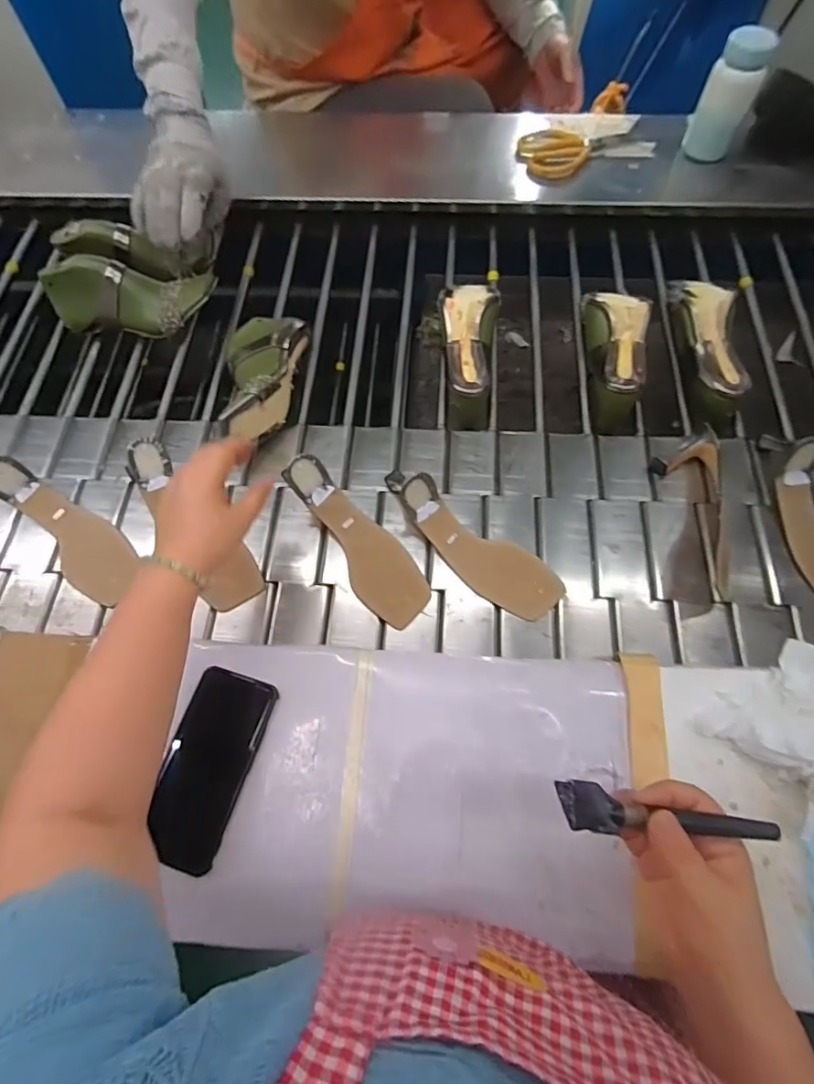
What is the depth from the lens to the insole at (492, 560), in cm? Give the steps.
Edges: (401, 488), (557, 605)
True size across the line of sight ≈ 22.5 cm
Apparent size = √((557 − 401)² + (605 − 488)²) = 195 px
Focal length ≈ 520 px
Distance = focal length × true size / apparent size = 520 × 22.5 / 195 = 60.0 cm
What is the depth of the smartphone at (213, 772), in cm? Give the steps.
Edges: (243, 674), (167, 866)
True size across the line of sight ≈ 19.1 cm
Apparent size = √((243 − 167)² + (866 − 674)²) = 206 px
Distance = focal length × true size / apparent size = 520 × 19.1 / 206 = 48.2 cm
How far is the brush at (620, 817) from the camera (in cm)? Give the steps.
Edges: (560, 804), (780, 831)
True size across the line of sight ≈ 14.7 cm
Apparent size = √((780 − 560)² + (831 − 804)²) = 222 px
Distance = focal length × true size / apparent size = 520 × 14.7 / 222 = 34.4 cm
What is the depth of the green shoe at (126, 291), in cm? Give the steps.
Edges: (38, 276), (214, 288)
True size across the line of sight ≈ 24.8 cm
Apparent size = √((214 − 38)² + (288 − 276)²) = 176 px
Distance = focal length × true size / apparent size = 520 × 24.8 / 176 = 73.3 cm
